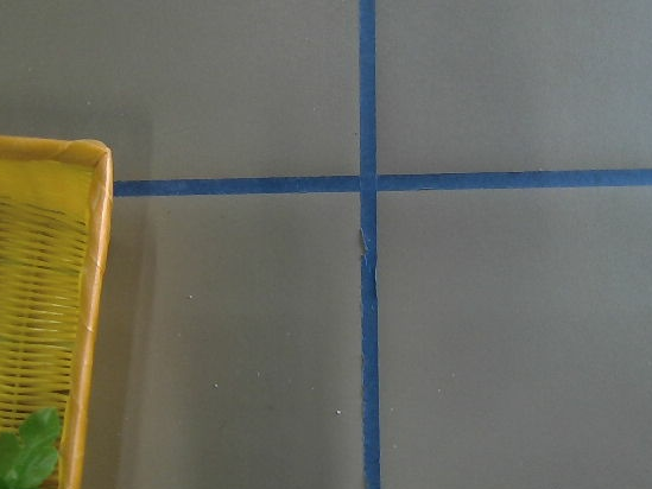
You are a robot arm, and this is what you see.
[request] Check: the surface at [36, 55] nearer than 0.5 m to camera? Answer in JSON.
[reply] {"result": true}
[request] Please tell me whether the surface at [377, 49] or the surface at [74, 450] is farther from the camera. Answer in JSON.
[reply] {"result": "surface at [377, 49]"}
[request] Measure the surface at [74, 450] to the surface at [355, 178], straight line. Measure in m. Answer in JSON.
[reply] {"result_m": 0.215}
